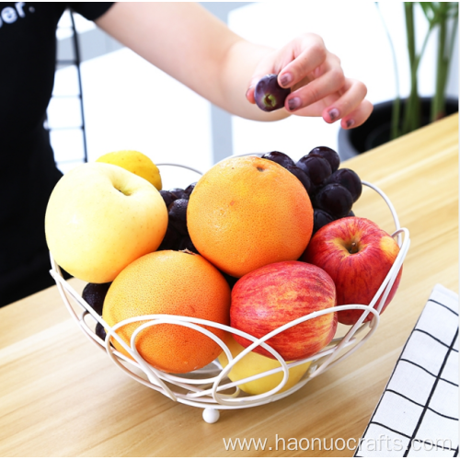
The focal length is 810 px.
The lemon at (258, 367) is at a depth of fifty-seven centimetres.
The actual distance between the orange at (170, 298) and the grape held in hand at (270, 94) is close to twenty-three centimetres.
A string stretched from the lemon at (258, 367) to the black and white checkered cloth at (420, 389) would measure twelve centimetres.
A grasp on the grape held in hand requires a jaw opening of about three centimetres.
To grasp the red apple at (354, 261), the gripper must open about seven centimetres.
Side to side, the width of the orange at (170, 298) is about eight centimetres.
